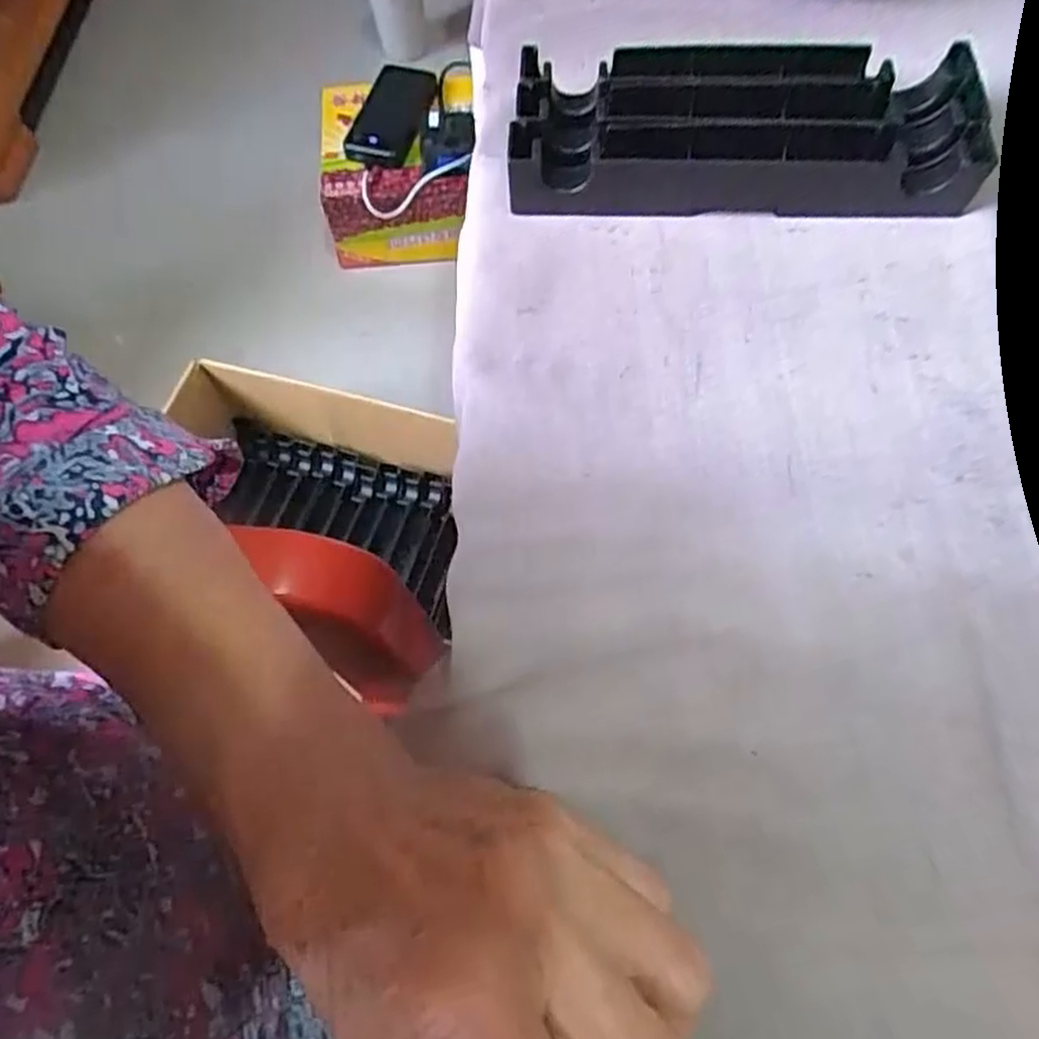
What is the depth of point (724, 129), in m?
0.316
